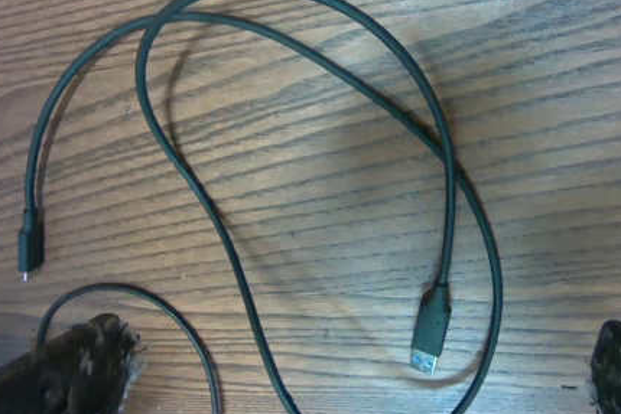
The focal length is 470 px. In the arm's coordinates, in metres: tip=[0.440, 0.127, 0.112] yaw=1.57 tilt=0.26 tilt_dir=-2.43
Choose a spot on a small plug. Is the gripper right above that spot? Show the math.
Small plug: pixel (432, 323)
Spot straight below the gripper: (415, 189)
Error right in the picture ≈ 0.009 m
Error up in the picture ≈ -0.061 m
Picture right, in the arm's axes = (cos(yaw), sin(yaw)) = (cos(1.57), sin(1.57)) = (0.001, 1.000)
Picture up, in the arm's axes = (-sin(yaw), cos(yaw)) = (-1.000, 0.001)
Move = error right · picture right + error up · picture up = 0.009 · (0.001, 1.000) + (-0.061) · (-1.000, 0.001) = (0.061, 0.009) m
New position = tip + move = (0.440, 0.127) + (0.061, 0.009) = (0.501, 0.136) m
Distance to move = √(0.061² + 0.009²) = 0.062 m
Lined up (within 0.02 m)? 0.062 ≥ 0.02, so no
